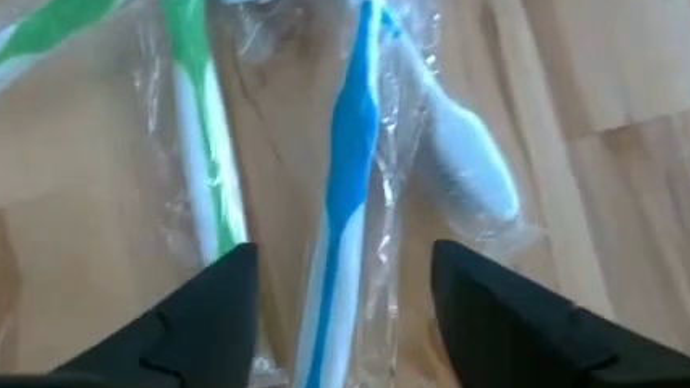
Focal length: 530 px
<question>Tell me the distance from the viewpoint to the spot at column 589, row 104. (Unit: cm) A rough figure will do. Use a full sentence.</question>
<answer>The distance between the lens and the spot at column 589, row 104 is 15 centimeters.</answer>
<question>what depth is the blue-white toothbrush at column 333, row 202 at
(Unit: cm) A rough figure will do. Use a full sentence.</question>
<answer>The camera is separated from the blue-white toothbrush at column 333, row 202 by 13 centimeters.</answer>
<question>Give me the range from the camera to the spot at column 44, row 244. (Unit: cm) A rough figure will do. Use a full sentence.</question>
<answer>Measured from the camera, the spot at column 44, row 244 is 15 centimeters away.</answer>
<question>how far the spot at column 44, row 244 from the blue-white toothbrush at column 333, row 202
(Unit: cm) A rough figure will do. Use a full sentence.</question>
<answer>The 3D distance between the spot at column 44, row 244 and the blue-white toothbrush at column 333, row 202 comes to 9 centimeters.</answer>
